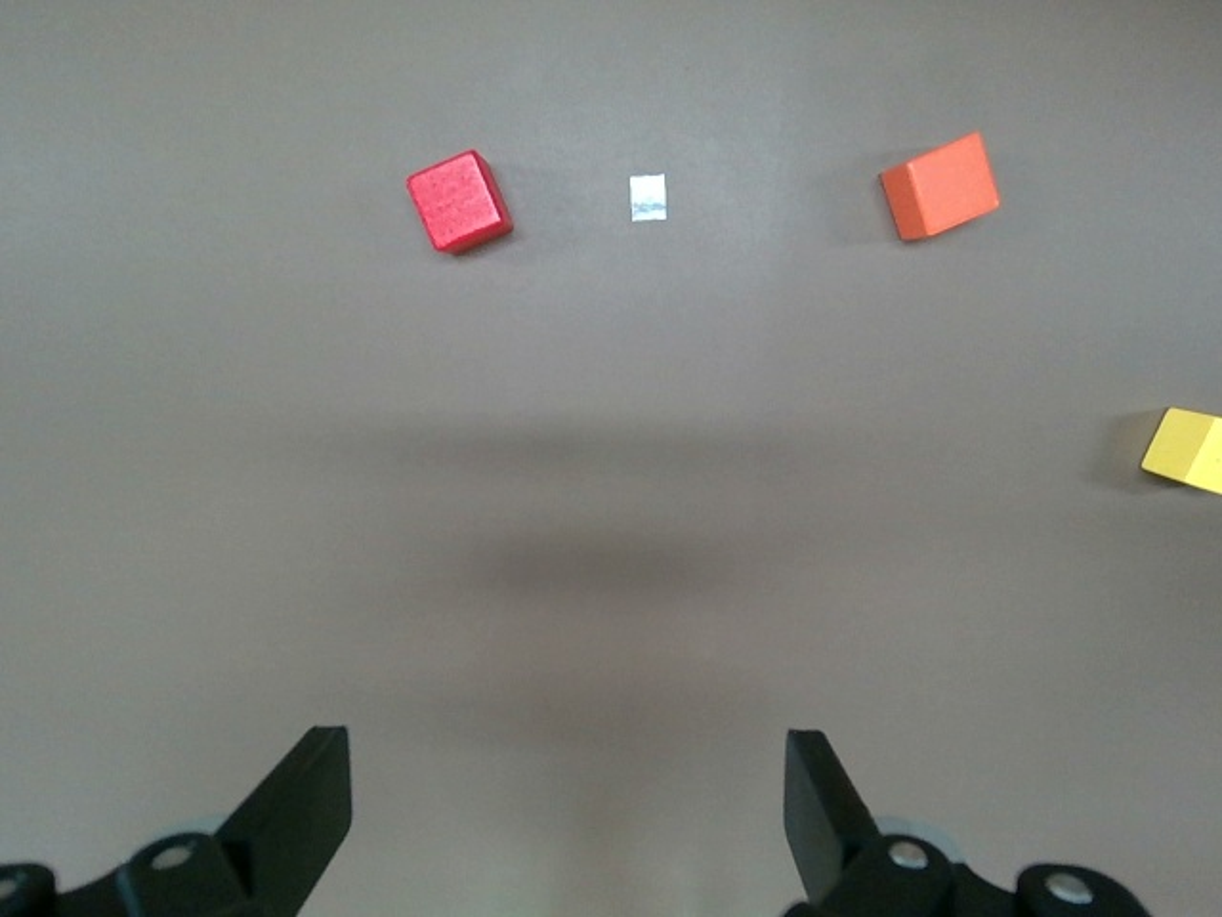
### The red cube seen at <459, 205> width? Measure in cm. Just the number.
5.3

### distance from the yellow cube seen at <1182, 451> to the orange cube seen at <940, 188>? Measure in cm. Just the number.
27.0

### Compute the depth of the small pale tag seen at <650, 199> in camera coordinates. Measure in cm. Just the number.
51.3

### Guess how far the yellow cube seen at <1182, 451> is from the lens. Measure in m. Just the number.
0.531

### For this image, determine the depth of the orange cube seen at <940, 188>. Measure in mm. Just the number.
471

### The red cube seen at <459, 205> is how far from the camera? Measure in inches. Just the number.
18.5

